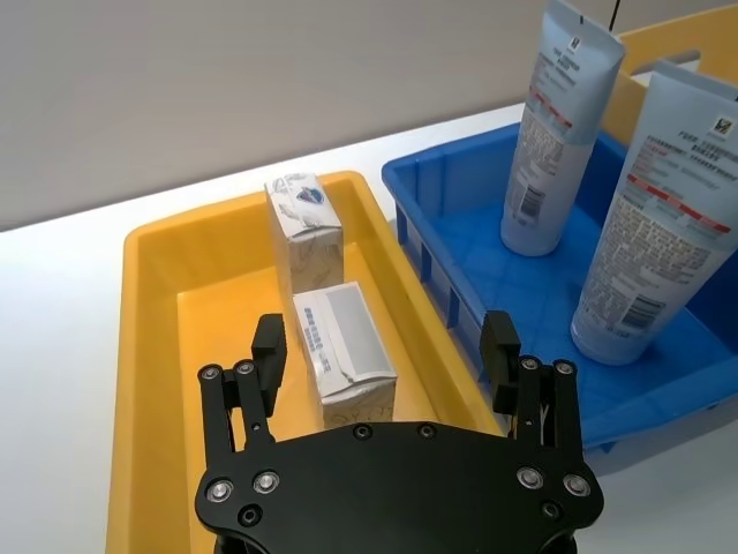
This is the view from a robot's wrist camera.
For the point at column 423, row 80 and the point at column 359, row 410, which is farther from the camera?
The point at column 423, row 80.
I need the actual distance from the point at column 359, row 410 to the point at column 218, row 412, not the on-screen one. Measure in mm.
79 mm.
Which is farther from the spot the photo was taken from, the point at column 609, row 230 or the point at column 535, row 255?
The point at column 535, row 255.
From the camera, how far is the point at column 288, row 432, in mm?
286 mm.
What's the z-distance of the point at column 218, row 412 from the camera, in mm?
140 mm.
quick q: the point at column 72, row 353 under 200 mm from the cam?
No.
